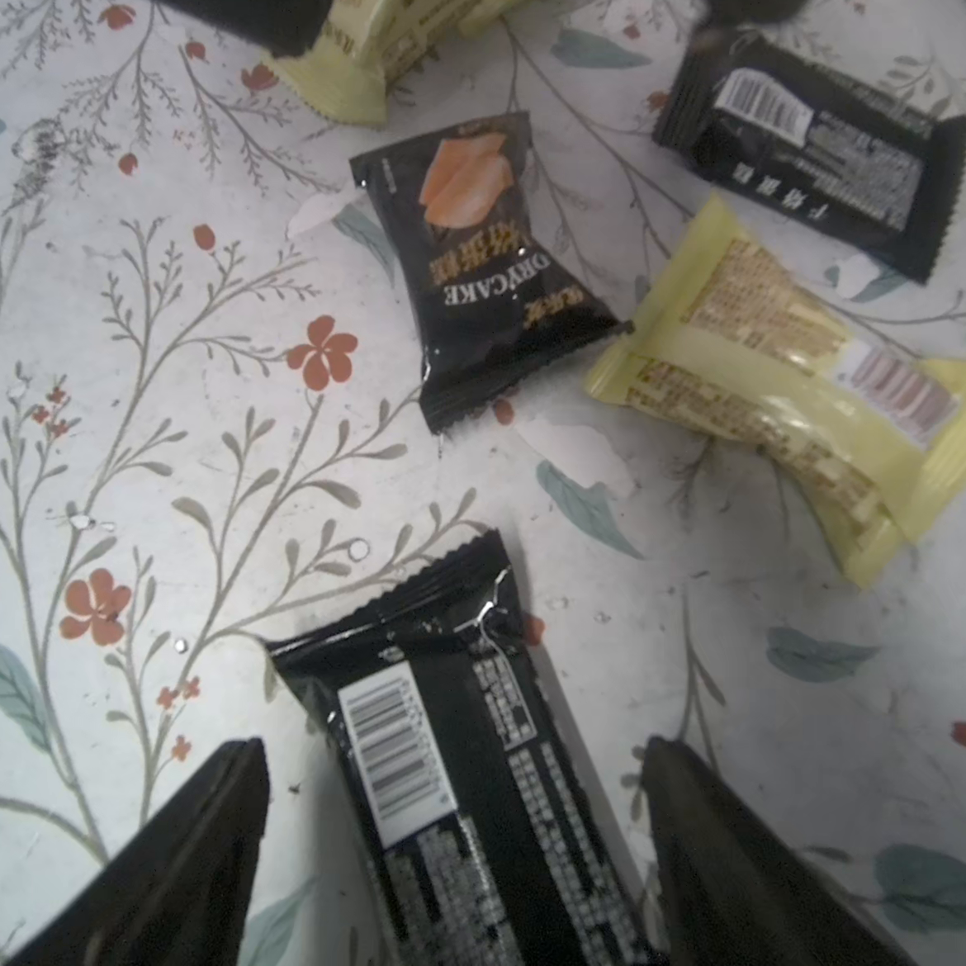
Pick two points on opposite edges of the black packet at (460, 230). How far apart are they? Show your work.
Actual size ≈ 7.2 cm
Edge pixels: (418, 136), (525, 376)
Size in pixels = sqrt((525 - 418)^2 + (376 - 136)^2) = 263 px
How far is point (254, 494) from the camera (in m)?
0.14
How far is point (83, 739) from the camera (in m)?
0.12
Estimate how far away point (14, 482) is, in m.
0.14
